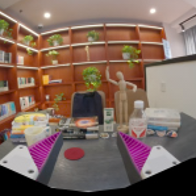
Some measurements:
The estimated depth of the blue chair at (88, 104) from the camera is 4.0 feet.
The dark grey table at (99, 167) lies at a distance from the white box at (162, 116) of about 1.4 feet.
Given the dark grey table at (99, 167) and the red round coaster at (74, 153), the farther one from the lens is the red round coaster.
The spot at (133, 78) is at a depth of 8.3 feet.
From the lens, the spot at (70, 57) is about 7.7 feet away.
